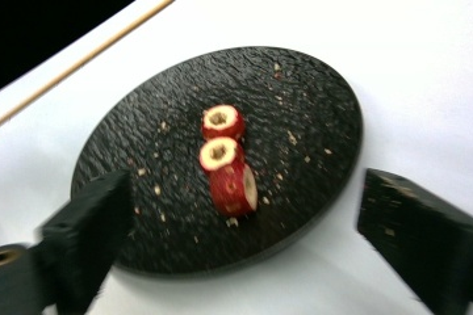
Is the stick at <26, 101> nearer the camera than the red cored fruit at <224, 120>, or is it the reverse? red cored fruit
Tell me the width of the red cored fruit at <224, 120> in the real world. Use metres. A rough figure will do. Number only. 0.03
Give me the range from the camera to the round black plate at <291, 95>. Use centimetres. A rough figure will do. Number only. 21
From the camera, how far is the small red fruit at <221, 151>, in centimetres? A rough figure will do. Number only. 18
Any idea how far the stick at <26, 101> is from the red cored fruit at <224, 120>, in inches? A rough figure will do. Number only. 13
